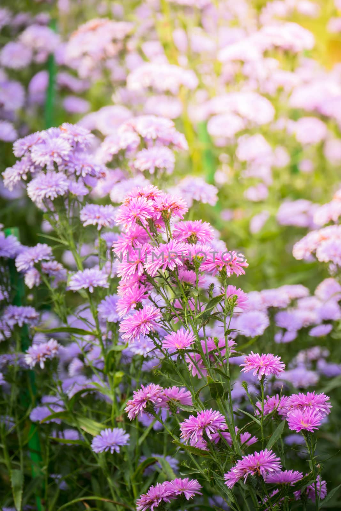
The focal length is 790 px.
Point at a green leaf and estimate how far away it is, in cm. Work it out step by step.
Location: (76, 422)
Edges: (45, 417), (103, 429)
Size in pixels = sqrt((103 - 45)^2 + (429 - 417)^2) = 59 px
True size: about 4.8 cm
Distance from the camera = focal length * true size / size in pixels = 790 * 4.8 / 59 = 64.3 cm
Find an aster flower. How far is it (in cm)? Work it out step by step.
Location: (253, 467)
Edges: (224, 478), (279, 458)
Size in pixels = sqrt((279 - 224)^2 + (478 - 458)^2) = 59 px
True size: about 3.8 cm
Distance from the camera = focal length * true size / size in pixels = 790 * 3.8 / 59 = 50.9 cm
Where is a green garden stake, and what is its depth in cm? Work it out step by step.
Location: (51, 86)
Edges: (49, 126), (54, 19)
Size in pixels = sqrt((54 - 49)^2 + (126 - 19)^2) = 107 px
True size: about 14.7 cm
Distance from the camera = focal length * true size / size in pixels = 790 * 14.7 / 107 = 108.5 cm
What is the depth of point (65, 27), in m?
1.305
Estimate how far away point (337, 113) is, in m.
1.074
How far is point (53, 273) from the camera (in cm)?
70.2
